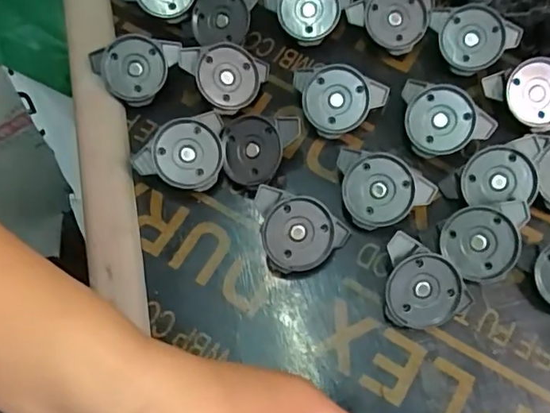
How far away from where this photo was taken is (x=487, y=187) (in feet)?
1.034

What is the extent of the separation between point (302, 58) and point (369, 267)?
157 millimetres

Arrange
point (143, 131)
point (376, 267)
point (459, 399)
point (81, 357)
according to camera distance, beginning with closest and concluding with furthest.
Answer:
point (81, 357) → point (459, 399) → point (376, 267) → point (143, 131)

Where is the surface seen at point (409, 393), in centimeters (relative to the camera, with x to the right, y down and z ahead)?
(7.5, 10.3, 29.2)

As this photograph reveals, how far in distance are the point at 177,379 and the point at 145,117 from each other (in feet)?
0.650

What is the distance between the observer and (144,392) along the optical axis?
21.9 centimetres

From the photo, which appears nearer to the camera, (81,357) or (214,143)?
(81,357)

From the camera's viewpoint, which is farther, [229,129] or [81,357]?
[229,129]

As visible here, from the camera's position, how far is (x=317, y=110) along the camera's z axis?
1.121ft

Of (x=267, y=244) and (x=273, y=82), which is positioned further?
(x=273, y=82)

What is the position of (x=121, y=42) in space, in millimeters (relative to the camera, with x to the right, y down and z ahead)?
(-102, -109, 355)

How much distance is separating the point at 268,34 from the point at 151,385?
260 mm

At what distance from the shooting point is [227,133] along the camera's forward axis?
1.106ft

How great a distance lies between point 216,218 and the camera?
0.336 meters

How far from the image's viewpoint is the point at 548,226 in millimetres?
324

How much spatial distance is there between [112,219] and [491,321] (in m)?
0.231

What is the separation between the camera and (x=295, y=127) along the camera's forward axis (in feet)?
1.074

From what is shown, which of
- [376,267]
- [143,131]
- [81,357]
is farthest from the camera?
[143,131]

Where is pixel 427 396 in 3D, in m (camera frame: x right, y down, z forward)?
(0.084, 0.105, 0.291)

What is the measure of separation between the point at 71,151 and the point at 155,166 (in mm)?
275

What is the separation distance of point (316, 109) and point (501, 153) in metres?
0.116

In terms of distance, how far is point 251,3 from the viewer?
13.99 inches

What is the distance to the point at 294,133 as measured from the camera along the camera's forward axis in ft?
1.074
